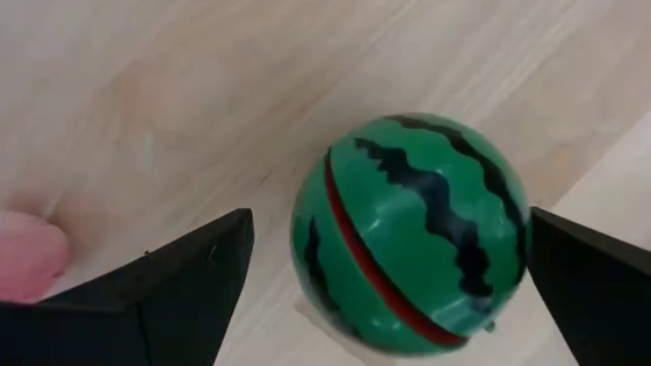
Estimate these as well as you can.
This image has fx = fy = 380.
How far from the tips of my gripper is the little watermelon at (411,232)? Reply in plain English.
Straight-line range from the fingertips to the little watermelon at (411,232): 3.0cm.
